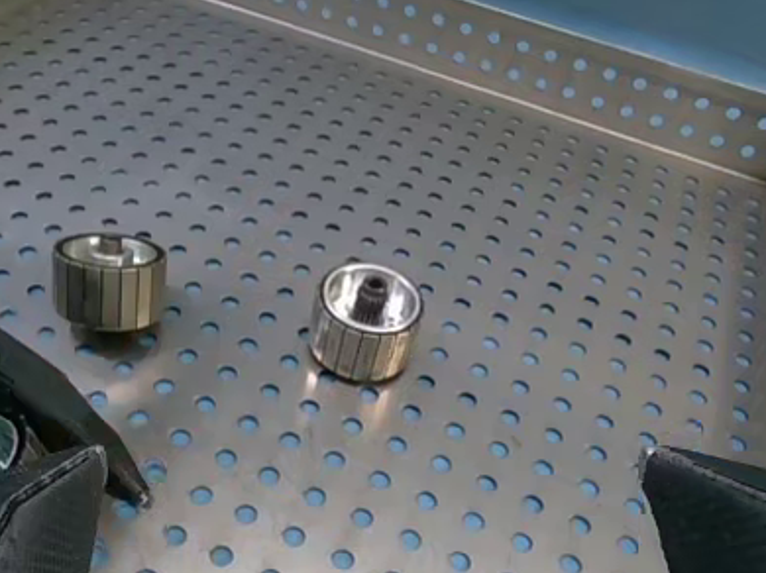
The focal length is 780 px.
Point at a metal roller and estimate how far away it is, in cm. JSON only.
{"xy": [107, 275], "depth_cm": 23.9}
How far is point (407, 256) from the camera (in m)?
0.307
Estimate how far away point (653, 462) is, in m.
0.098
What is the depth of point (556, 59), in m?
0.388
